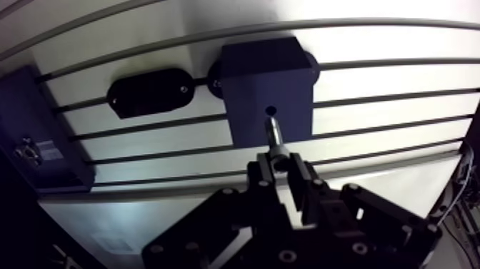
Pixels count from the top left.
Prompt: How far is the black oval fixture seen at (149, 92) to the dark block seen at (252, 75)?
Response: approx 0.127 meters

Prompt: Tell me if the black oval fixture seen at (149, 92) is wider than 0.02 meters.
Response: Yes

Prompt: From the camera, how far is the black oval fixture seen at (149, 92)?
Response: It's roughly 0.283 meters from the lens.

